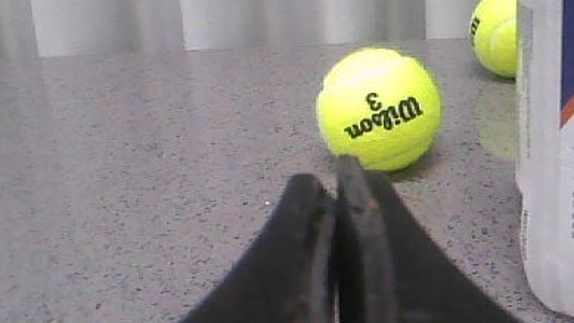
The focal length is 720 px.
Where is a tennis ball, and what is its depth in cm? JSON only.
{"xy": [379, 99], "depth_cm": 37.4}
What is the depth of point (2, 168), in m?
0.449
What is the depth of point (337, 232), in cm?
11.4
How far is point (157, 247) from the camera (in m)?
0.345
